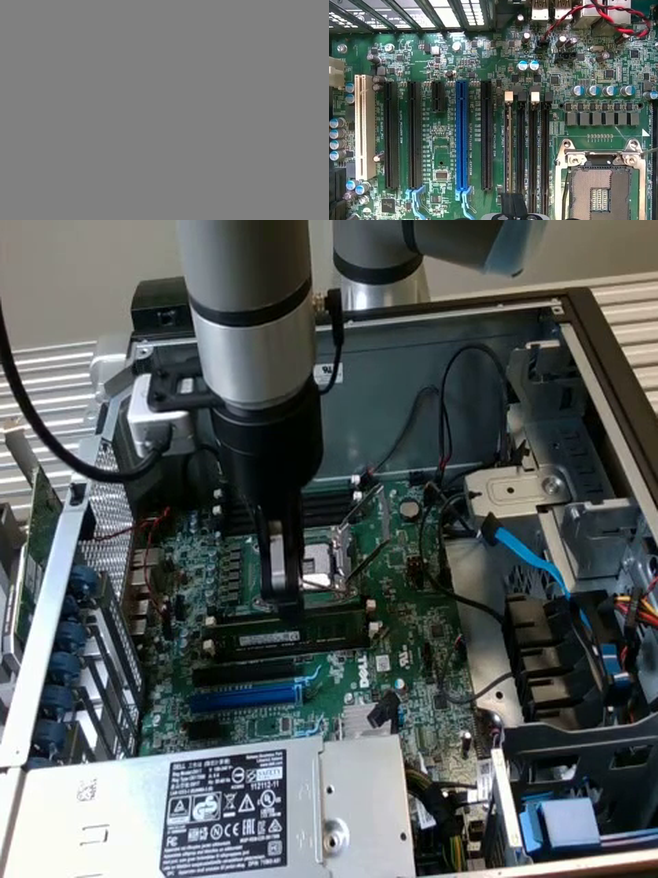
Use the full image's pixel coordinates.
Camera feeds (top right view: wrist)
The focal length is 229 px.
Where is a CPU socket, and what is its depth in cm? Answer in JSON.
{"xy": [602, 195], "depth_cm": 19.1}
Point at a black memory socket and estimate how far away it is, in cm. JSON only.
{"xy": [533, 144], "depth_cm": 19.3}
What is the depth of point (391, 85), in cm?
18.8
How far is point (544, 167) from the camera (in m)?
0.19
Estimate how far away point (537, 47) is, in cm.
18.4
